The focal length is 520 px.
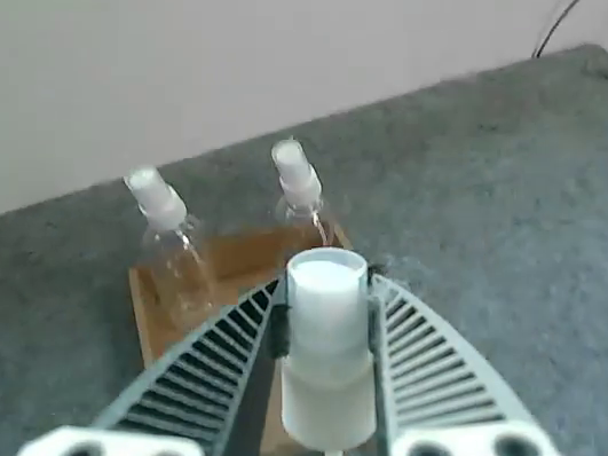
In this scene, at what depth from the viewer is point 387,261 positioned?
1.367 feet

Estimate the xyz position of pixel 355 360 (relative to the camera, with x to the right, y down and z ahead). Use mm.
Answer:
(13, 33, 131)

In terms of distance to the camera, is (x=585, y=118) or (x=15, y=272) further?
(x=585, y=118)

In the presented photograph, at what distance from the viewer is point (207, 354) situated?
10.5 centimetres

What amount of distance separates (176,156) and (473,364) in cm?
43.5

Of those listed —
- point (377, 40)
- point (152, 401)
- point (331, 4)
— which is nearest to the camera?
point (152, 401)

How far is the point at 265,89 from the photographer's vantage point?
492 mm

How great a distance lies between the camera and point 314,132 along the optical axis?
52.9 cm

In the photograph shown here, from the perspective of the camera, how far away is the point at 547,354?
1.195 ft

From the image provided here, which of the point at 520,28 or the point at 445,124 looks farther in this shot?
the point at 520,28

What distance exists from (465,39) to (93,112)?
39.9 centimetres

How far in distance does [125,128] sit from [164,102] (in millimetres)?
41

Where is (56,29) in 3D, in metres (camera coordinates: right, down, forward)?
(-0.179, -0.144, 0.374)

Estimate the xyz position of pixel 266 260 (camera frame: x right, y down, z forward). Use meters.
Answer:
(-0.029, 0.025, 0.403)

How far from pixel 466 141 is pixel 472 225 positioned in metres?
0.116

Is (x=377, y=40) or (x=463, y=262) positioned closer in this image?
(x=463, y=262)

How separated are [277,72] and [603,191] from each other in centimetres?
32.2

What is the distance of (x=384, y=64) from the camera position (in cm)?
54.1

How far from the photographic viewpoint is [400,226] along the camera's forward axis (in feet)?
1.455

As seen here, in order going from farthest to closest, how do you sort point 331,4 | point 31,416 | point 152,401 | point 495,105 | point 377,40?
point 495,105
point 377,40
point 331,4
point 31,416
point 152,401

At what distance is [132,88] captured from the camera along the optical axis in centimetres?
43.0

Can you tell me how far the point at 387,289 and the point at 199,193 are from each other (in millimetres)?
360

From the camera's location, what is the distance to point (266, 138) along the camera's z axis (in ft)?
1.708
